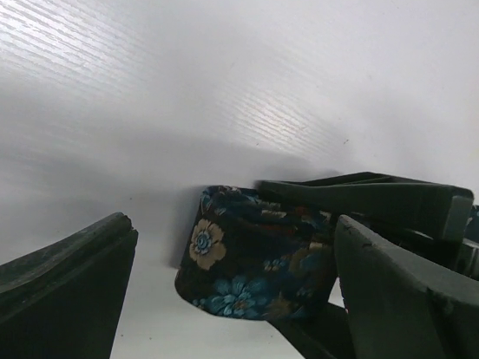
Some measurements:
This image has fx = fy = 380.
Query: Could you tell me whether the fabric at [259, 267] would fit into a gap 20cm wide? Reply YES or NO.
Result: YES
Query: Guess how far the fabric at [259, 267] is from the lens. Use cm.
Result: 18.2
